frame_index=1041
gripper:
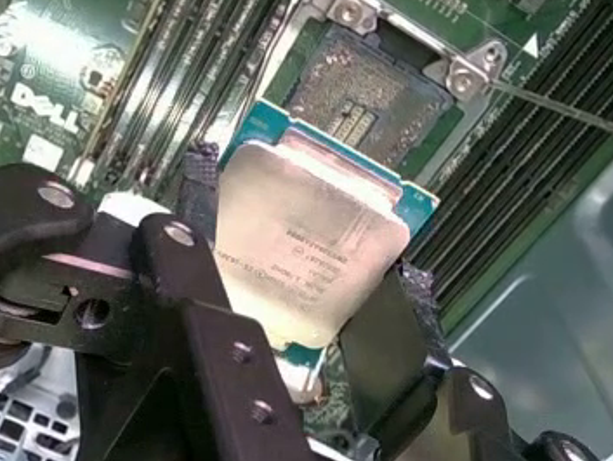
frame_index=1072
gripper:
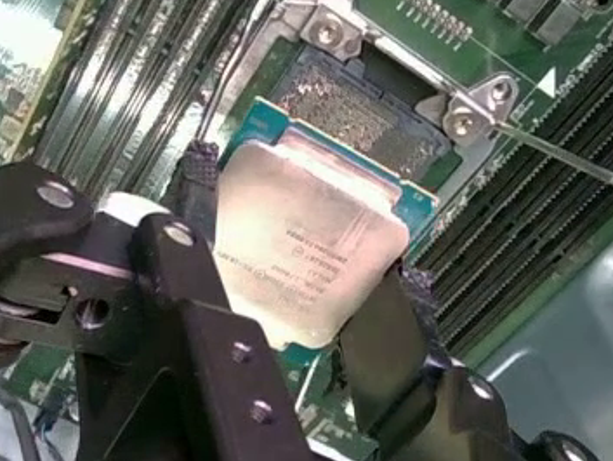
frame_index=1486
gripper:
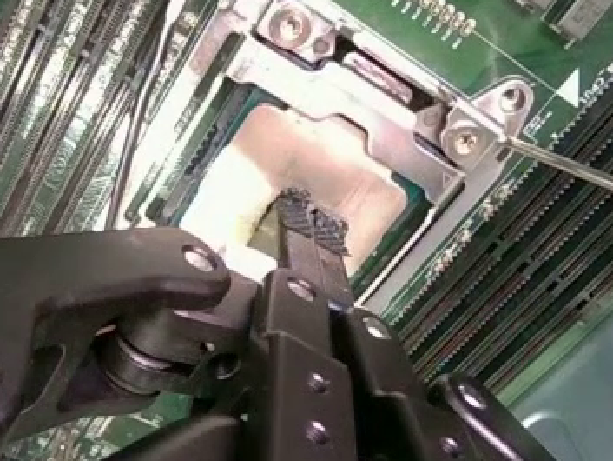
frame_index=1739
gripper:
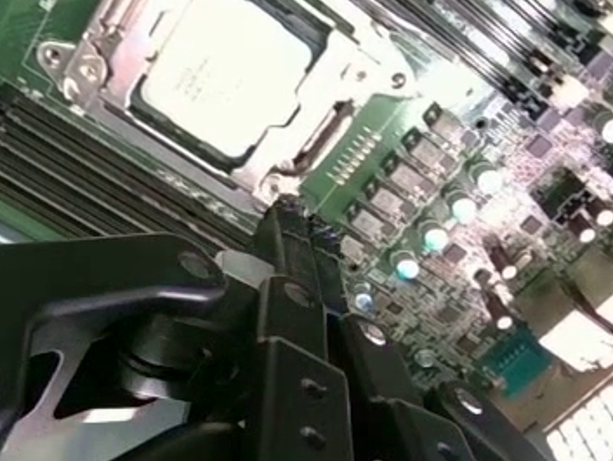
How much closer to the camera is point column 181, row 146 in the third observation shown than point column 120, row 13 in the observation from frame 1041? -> 7.9 centimeters.
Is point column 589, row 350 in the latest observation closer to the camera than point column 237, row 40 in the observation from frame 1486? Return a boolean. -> False
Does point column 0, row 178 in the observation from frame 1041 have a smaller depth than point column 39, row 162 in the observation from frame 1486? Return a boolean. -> True
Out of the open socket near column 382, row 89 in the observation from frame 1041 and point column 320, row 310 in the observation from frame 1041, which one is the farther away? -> The open socket near column 382, row 89 in the observation from frame 1041.
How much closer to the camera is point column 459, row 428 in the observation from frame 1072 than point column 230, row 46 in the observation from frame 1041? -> 13.4 centimeters.
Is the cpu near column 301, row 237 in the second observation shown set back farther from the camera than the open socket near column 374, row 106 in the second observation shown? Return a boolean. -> False
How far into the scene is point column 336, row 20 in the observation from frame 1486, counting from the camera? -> 14.8 centimeters.
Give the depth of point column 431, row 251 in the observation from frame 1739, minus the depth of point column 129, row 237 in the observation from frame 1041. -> 14.4 centimeters.
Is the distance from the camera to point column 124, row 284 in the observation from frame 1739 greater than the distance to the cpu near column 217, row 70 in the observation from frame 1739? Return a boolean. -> False
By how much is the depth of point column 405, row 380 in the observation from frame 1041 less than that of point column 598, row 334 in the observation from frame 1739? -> 11.0 centimeters.
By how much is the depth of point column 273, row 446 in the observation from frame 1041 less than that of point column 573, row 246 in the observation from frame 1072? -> 15.0 centimeters.
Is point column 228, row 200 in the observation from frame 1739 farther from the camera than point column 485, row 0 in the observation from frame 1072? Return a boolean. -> True
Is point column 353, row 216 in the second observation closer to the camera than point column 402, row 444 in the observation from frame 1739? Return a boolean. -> False
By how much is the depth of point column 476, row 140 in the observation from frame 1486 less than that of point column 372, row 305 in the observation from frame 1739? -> 10.2 centimeters.
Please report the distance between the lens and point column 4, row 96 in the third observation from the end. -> 19.8 centimeters.
